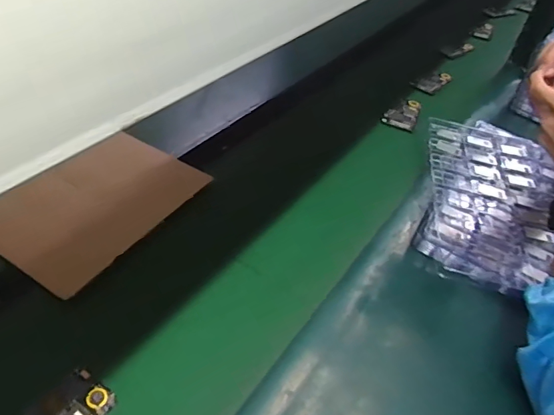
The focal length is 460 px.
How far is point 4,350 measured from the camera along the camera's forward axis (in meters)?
0.542

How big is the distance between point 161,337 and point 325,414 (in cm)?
20.6

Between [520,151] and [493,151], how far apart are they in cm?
6.0

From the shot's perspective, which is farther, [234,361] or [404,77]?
[404,77]

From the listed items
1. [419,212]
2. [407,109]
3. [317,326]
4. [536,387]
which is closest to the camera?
[536,387]

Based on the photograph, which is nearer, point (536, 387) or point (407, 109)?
point (536, 387)

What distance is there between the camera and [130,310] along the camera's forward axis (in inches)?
24.27

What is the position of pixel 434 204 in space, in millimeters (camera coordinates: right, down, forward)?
(245, -5, 722)

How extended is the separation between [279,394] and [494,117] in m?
0.832

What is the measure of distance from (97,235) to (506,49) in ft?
3.740

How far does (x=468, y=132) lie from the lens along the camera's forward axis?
2.883 ft

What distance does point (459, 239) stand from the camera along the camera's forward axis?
0.682 m

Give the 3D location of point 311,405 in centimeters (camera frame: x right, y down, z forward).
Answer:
(3.7, 21.6, 49.8)

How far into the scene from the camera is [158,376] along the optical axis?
19.77 inches

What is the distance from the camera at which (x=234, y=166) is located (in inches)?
40.74

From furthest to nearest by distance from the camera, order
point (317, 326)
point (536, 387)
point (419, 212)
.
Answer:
point (419, 212), point (317, 326), point (536, 387)

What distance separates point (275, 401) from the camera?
499 millimetres

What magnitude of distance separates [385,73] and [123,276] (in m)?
0.710

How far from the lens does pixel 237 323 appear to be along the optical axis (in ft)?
1.876

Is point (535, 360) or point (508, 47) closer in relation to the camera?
point (535, 360)

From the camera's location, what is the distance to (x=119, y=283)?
61.9 cm

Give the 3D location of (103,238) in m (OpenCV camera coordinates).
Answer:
(-0.249, 0.045, 0.645)

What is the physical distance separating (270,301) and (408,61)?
69.3 cm
